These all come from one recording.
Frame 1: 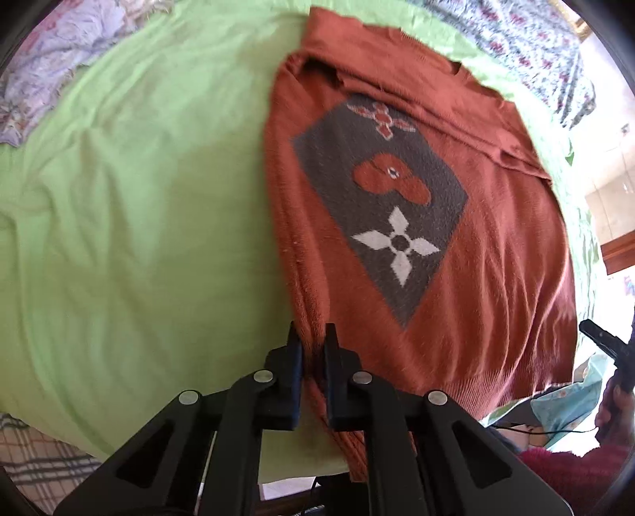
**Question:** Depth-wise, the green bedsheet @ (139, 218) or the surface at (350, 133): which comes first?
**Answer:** The green bedsheet @ (139, 218).

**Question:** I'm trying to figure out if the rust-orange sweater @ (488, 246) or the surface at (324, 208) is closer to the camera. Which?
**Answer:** The surface at (324, 208).

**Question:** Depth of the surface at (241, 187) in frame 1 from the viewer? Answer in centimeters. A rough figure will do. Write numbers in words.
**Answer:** Fifteen centimetres.

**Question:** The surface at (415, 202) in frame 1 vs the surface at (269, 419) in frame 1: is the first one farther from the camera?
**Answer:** Yes.

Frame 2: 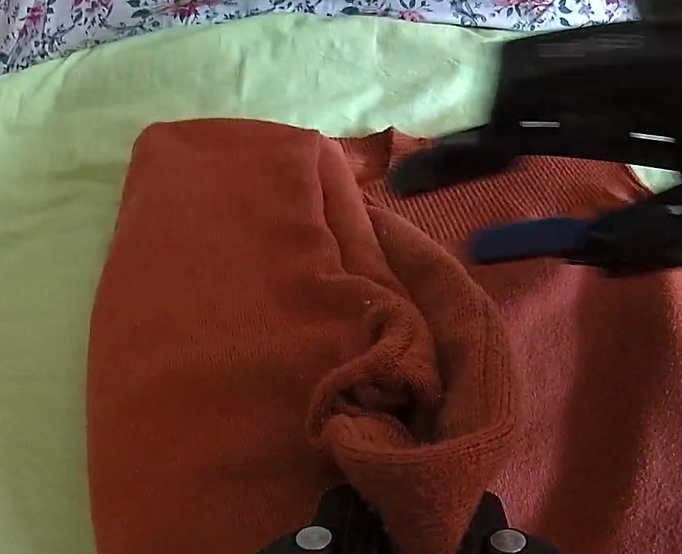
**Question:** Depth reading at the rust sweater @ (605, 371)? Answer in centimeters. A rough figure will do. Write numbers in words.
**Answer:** Eighteen centimetres.

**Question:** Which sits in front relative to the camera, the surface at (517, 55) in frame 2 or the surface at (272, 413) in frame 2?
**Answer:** The surface at (517, 55) in frame 2.

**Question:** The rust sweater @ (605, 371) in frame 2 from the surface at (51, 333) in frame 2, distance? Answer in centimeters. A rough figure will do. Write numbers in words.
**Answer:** Twenty-nine centimetres.

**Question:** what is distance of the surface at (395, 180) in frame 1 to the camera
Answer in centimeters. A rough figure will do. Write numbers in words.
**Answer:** Eighteen centimetres.

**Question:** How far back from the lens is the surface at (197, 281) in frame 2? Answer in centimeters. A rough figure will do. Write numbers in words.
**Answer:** Eighteen centimetres.

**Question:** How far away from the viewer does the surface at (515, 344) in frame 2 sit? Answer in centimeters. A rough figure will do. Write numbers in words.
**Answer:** Nineteen centimetres.

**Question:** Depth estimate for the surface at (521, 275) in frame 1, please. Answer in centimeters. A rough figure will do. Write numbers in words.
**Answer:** Nineteen centimetres.

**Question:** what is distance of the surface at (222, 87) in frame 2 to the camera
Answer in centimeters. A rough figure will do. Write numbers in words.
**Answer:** Thirty-two centimetres.

